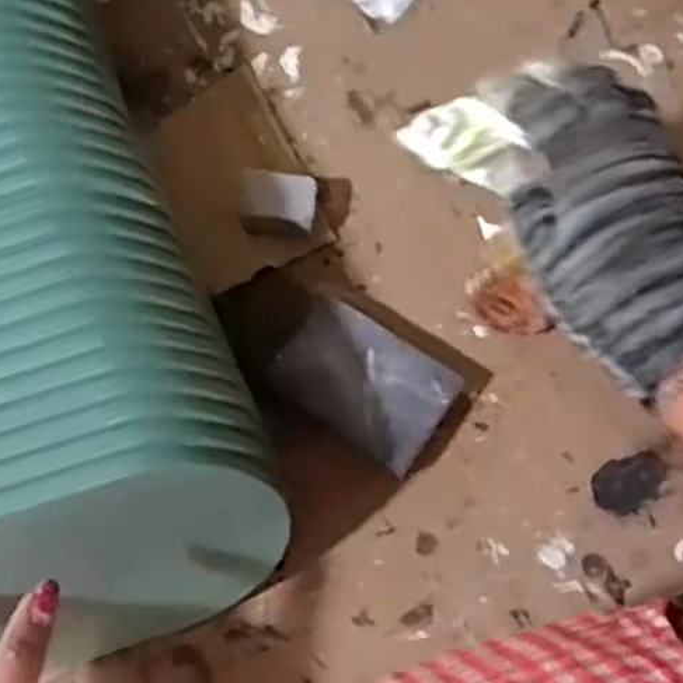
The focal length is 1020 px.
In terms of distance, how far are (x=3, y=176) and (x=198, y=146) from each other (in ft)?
0.55

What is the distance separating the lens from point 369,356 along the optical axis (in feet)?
1.98

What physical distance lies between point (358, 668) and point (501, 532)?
0.11 metres

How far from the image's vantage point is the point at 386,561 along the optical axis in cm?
58.3

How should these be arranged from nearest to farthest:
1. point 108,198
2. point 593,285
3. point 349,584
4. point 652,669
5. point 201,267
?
point 652,669
point 593,285
point 108,198
point 349,584
point 201,267

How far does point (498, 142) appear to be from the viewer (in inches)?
18.73

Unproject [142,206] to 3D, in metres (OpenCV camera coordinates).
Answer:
(-0.105, -0.071, 0.536)

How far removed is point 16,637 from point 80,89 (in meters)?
0.29

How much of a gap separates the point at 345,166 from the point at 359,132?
0.080 ft

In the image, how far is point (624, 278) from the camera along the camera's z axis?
43.0cm

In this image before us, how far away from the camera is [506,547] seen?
590 mm

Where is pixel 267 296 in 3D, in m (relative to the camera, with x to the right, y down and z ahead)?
(-0.047, -0.028, 0.643)

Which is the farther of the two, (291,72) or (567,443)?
(291,72)

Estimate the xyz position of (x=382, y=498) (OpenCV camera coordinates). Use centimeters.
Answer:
(2.4, 9.3, 59.7)

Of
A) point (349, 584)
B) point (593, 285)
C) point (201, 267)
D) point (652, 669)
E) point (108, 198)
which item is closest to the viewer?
point (652, 669)

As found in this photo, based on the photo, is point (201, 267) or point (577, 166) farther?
point (201, 267)

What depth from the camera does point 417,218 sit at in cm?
67.5

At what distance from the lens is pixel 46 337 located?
1.617ft

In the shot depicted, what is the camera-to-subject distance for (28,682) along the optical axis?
0.43 m

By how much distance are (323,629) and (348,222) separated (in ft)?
0.85

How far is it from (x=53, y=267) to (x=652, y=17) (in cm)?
43.8

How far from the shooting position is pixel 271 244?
2.113ft

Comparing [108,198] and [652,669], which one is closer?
[652,669]
